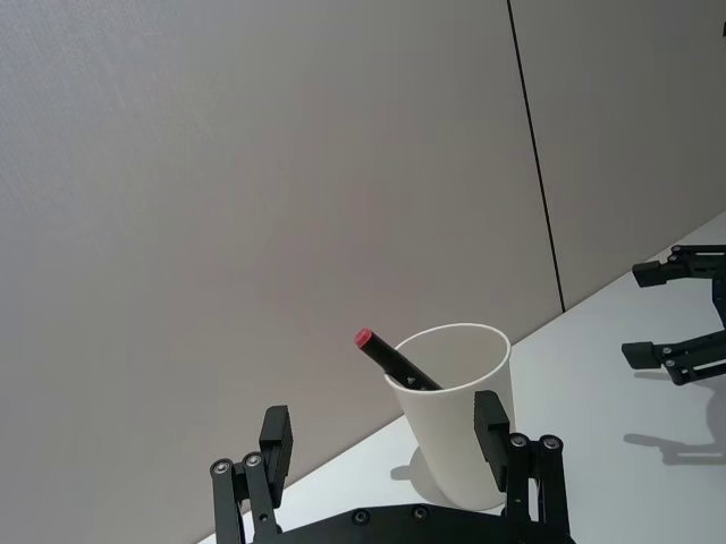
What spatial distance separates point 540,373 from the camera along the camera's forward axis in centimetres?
42.5

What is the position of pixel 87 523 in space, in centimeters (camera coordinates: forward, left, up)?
(31.7, 19.8, -18.5)

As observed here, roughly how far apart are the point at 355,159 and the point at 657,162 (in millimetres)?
431

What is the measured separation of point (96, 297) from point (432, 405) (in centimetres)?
23.6

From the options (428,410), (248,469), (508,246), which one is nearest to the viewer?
(248,469)

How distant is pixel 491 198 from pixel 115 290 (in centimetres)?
34.5

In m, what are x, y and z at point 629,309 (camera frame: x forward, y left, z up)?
(0.485, -0.289, -0.049)

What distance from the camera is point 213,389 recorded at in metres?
0.349

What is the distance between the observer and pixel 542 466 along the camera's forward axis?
147 millimetres

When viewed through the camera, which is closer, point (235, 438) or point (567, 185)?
point (235, 438)

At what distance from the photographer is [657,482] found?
0.293 metres

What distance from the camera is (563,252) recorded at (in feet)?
1.671

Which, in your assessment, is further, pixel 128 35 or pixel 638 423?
pixel 638 423

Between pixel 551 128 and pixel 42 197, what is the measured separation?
0.464 metres

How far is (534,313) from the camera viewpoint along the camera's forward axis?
500 millimetres

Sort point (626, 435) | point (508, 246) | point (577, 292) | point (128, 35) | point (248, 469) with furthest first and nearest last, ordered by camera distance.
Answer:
point (577, 292) > point (508, 246) > point (626, 435) > point (128, 35) > point (248, 469)

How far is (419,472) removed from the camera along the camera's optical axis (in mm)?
361

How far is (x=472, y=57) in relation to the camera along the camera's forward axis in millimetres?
422

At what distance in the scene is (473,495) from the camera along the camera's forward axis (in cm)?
30.1

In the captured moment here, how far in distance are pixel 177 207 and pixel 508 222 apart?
320mm

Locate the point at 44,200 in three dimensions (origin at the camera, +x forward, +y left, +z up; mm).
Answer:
(285, 206, 42)

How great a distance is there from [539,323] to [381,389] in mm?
207

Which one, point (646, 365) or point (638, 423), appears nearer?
point (646, 365)
